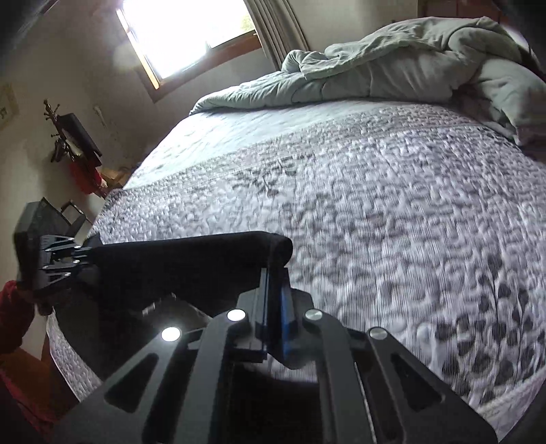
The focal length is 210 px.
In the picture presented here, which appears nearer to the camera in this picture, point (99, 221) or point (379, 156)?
point (379, 156)

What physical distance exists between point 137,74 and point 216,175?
7.542ft

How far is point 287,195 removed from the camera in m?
0.35

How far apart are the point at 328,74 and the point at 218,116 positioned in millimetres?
737

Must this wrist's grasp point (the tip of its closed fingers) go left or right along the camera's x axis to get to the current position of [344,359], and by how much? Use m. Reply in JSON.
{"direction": "right", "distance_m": 0.020}

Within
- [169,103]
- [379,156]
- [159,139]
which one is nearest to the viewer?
[379,156]

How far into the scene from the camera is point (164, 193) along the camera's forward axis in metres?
0.61

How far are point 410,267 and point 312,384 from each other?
0.504 feet

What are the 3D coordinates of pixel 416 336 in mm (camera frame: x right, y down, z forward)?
(131, 103, 140)

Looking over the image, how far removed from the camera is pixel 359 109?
1.657 feet

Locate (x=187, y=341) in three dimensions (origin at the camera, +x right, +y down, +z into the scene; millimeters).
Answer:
(-33, 44, 66)

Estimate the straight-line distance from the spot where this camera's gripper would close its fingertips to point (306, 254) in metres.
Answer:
0.13

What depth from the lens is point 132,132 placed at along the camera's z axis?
6.646 feet

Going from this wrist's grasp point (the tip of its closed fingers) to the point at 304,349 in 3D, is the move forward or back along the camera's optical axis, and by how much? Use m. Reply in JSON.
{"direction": "back", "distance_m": 0.065}

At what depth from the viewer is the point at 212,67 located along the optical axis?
1.50 meters

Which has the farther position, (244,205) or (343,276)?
(244,205)

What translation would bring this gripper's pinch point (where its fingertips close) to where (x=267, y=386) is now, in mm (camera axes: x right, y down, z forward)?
(-8, 122, 32)

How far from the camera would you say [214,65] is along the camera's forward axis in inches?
58.19

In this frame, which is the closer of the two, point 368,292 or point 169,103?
point 368,292

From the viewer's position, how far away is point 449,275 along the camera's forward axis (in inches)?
6.23

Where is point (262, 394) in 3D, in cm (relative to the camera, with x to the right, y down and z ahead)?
(-1.2, 16.6, 15.5)

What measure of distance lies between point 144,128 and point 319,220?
8.720 ft

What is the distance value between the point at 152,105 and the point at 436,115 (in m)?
2.55

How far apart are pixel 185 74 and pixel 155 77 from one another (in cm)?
46.8

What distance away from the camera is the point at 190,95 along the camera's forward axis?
171.8 cm

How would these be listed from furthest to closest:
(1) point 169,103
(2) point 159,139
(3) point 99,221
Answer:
(2) point 159,139 > (1) point 169,103 > (3) point 99,221

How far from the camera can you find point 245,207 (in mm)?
375
